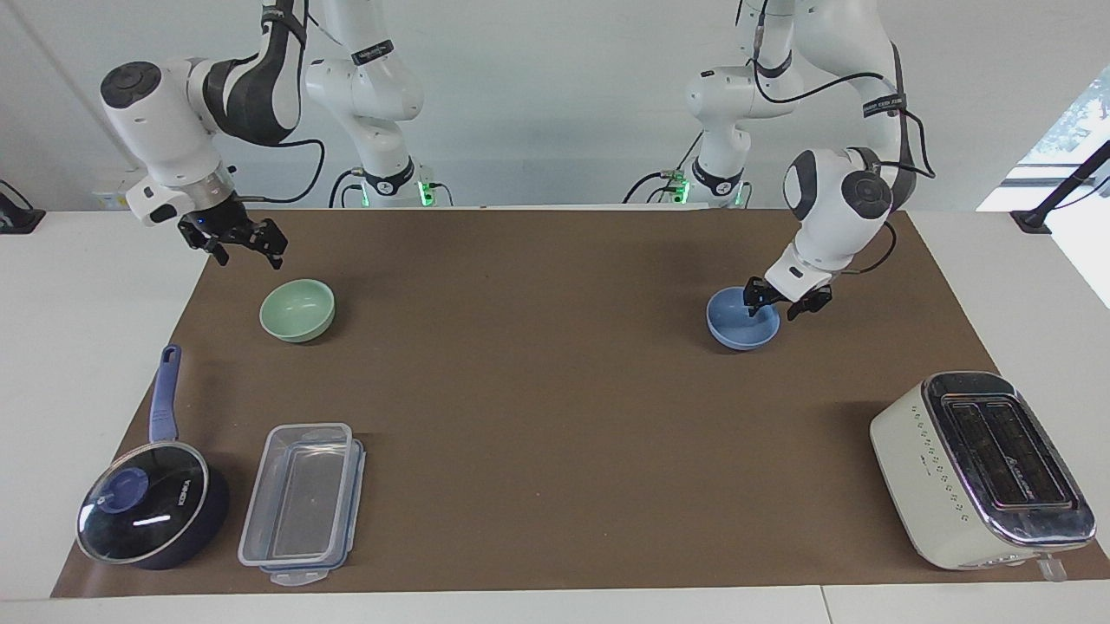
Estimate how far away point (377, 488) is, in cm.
86.6
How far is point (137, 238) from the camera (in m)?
1.169
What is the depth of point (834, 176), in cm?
73.8
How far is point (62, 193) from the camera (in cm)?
190.2
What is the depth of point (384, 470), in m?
0.883
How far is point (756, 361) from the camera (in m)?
1.018
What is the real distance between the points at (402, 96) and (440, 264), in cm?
35.1
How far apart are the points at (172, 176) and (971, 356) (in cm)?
138.4
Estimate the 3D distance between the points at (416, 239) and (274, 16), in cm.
53.5
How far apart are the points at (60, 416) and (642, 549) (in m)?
1.015
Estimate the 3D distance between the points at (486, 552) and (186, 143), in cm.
69.7
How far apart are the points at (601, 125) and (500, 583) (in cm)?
146.1
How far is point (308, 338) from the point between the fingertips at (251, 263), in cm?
17.2
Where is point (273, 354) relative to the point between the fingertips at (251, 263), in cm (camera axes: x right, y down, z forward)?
-1.8, 16.4, 10.3
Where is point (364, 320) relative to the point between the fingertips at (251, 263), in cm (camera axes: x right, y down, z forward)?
13.6, 9.9, 15.4
